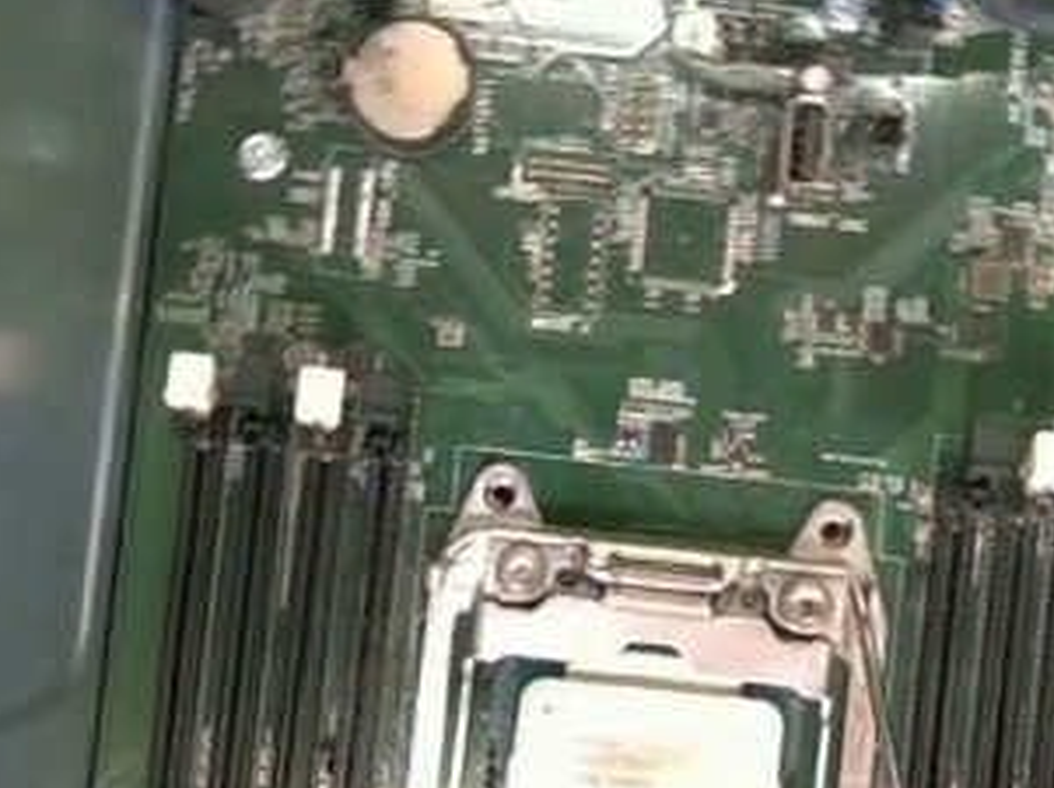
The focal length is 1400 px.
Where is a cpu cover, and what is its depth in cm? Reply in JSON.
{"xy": [656, 590], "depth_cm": 22.6}
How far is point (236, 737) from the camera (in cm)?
23.0
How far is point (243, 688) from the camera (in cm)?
23.1
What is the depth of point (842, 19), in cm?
23.4
